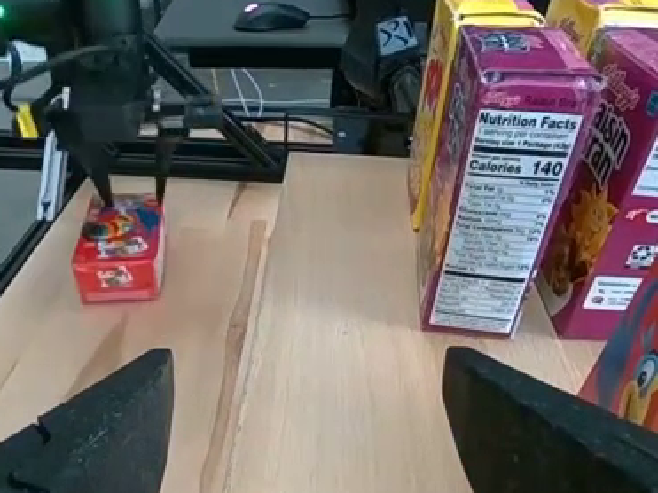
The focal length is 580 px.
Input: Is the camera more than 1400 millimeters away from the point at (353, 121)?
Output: no
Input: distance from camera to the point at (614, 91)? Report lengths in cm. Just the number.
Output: 24.7
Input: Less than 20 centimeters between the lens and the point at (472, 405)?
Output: yes
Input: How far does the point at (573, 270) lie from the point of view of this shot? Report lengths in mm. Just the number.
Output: 271
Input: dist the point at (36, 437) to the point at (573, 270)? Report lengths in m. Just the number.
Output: 0.252
